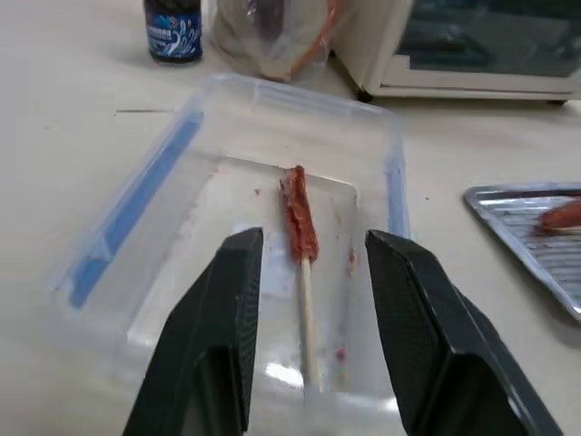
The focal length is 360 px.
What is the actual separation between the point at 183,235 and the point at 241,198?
4.5 cm

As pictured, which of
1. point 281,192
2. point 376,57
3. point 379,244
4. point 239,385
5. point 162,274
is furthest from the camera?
point 376,57

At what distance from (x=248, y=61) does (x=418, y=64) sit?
16.5 cm

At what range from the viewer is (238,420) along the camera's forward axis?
6.7cm

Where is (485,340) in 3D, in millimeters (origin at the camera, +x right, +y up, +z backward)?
(34, -21, -60)

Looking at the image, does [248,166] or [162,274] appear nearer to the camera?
[162,274]

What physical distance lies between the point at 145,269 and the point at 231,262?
0.125 m

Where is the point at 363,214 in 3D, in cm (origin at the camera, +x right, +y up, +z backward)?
(5.1, 0.3, -24.2)

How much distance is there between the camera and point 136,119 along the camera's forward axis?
0.271 m

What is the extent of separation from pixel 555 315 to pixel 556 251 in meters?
0.052

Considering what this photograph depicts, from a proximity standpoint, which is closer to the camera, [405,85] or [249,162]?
[249,162]

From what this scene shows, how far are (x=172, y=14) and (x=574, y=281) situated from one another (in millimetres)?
376

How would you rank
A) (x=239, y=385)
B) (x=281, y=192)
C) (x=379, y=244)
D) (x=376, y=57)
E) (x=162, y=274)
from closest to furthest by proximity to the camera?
(x=239, y=385)
(x=379, y=244)
(x=162, y=274)
(x=281, y=192)
(x=376, y=57)

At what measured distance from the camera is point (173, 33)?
1.093ft

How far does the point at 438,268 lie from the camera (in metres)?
0.072

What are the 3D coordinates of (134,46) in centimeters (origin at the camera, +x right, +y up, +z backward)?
(-15.1, 17.0, -35.0)

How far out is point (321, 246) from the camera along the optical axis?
0.217 m

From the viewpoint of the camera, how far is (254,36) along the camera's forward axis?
0.371m

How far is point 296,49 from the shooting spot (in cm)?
33.7

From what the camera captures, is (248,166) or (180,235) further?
(248,166)

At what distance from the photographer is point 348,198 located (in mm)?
249

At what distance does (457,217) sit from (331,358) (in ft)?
0.458

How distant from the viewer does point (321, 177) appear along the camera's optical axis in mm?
258
